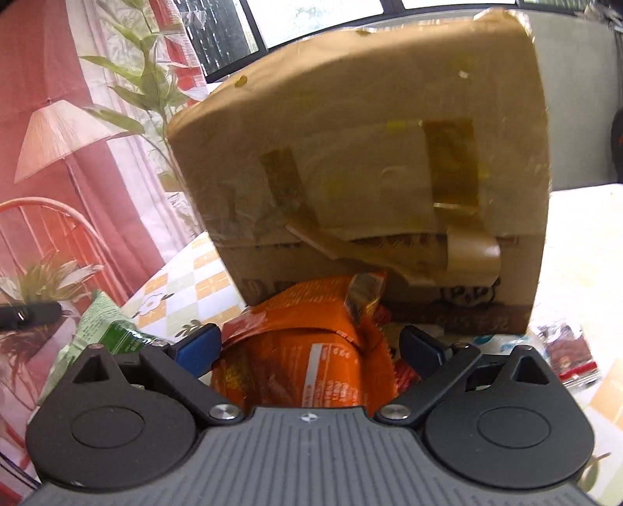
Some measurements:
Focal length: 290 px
What's the z-distance of the surface at [130, 106] from the camera?
[a] 111 mm
[b] 509 mm
[c] 237 mm
Answer: b
Estimate the camera's range to the surface at [210, 48].
[a] 891 mm
[b] 1362 mm
Answer: b
Say whether the surface at [173, 187] sits closer to the lens than the surface at [85, 241] does.
[a] Yes
[b] No
Answer: b
Find the real distance, not the image one, between the surface at [210, 48] and the surface at [178, 141].
[a] 1706 mm
[b] 2572 mm
Answer: a
Which sits closer to the camera, the surface at [178, 141] or the surface at [98, 432], in this frame?
[a] the surface at [98, 432]
[b] the surface at [178, 141]
Answer: a
Please compute the straight-line distance between the surface at [98, 432] and the surface at [125, 42].
[a] 1579 mm
[b] 3087 mm
[c] 413 mm
[d] 808 mm
Answer: d
Find the distance between the surface at [125, 42] and the camera.
[a] 322 mm
[b] 228 mm
[c] 454 mm
[d] 642 mm
Answer: c
